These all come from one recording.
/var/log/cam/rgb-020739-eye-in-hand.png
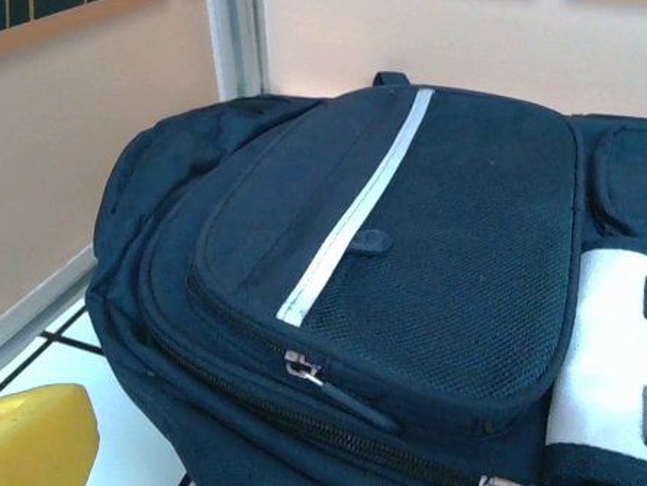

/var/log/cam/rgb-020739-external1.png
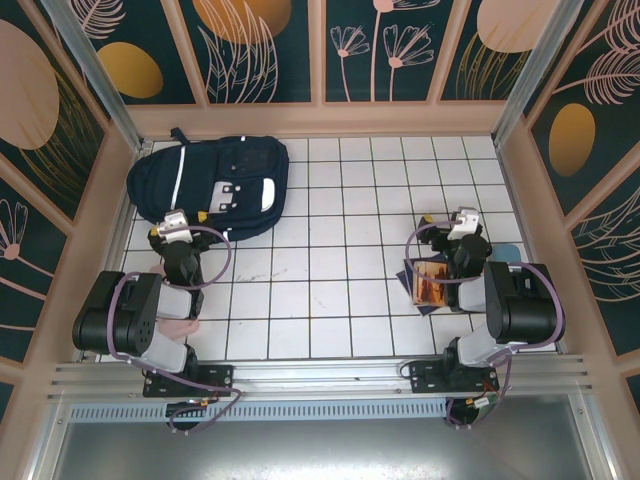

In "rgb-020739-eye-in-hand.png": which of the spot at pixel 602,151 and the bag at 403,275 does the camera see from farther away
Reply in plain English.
The spot at pixel 602,151, it's more distant.
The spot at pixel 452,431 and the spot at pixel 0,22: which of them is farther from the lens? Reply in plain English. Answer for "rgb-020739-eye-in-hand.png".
The spot at pixel 0,22.
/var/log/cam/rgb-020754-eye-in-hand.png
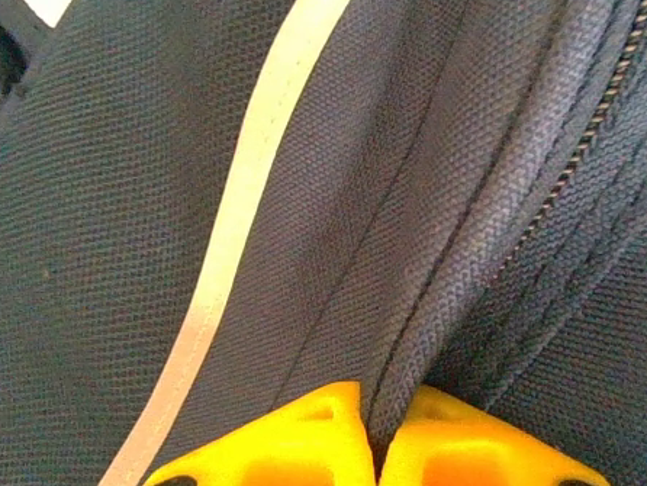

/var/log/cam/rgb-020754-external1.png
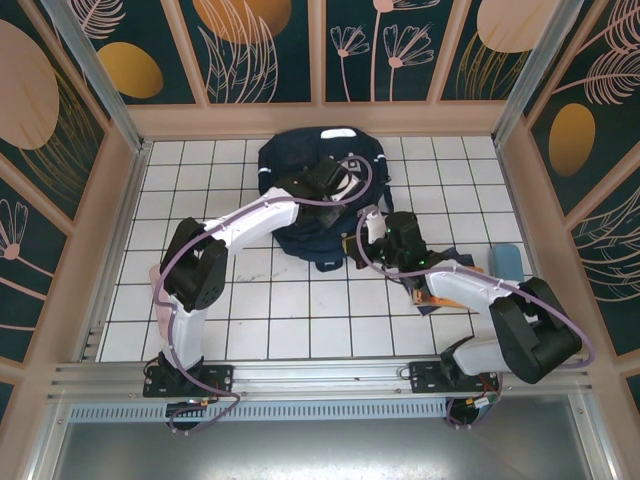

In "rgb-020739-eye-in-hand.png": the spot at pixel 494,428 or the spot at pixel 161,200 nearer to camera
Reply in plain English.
the spot at pixel 494,428
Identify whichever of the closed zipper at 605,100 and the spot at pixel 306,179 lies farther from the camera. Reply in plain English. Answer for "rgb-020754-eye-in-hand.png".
The spot at pixel 306,179 is further away.
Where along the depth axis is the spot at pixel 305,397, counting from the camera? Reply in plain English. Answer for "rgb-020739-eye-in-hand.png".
Roughly 20.3 centimeters from the viewpoint.
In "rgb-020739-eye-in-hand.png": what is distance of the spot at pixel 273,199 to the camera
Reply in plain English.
I'd say 27.0 centimeters.
